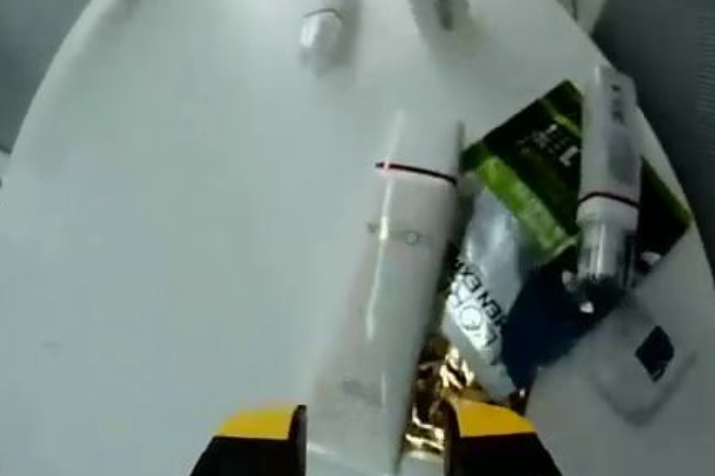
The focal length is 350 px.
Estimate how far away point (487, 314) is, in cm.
16.2
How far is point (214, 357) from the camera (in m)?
0.20
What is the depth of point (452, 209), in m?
0.16
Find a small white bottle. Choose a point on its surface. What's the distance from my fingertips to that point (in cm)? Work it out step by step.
Where the fingertips would meet: at (354, 391), depth ≈ 12.4 cm
Small white bottle: at (386, 295), depth ≈ 15.5 cm
Forward = object depth − fingertip depth = 15.5 − 12.4 = 3.1 cm
Right of the fingertips ≈ 1.3 cm
Down from the fingertips ≈ -3.3 cm
Distance = √(forward² + right² + down²) = √(3.1² + 1.3² + (-3.3)²) = 4.7 cm
